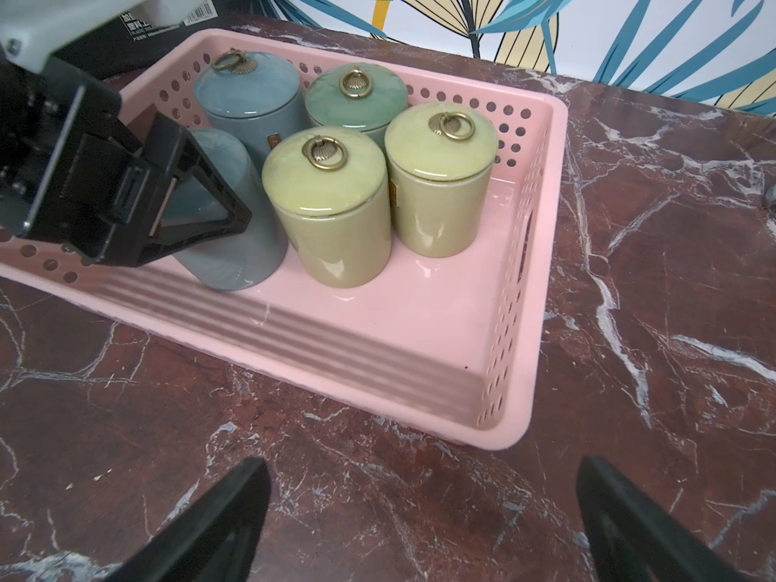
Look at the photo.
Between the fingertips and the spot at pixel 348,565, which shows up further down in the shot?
The spot at pixel 348,565

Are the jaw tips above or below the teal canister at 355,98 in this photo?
Below

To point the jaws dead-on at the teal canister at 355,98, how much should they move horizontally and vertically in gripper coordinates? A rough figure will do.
Left by 0.05 m / up by 0.10 m

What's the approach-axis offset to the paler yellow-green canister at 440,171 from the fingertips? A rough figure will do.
0.16 m

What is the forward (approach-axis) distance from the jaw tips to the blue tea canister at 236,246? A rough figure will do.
0.16 m

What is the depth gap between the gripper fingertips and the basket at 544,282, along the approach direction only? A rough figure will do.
0.10 m

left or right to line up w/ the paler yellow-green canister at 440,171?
Right

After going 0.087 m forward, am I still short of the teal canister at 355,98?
Yep

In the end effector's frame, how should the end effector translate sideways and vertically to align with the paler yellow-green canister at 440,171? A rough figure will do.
Right by 0.01 m / up by 0.06 m

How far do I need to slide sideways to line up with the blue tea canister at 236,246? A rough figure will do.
Left by 0.13 m

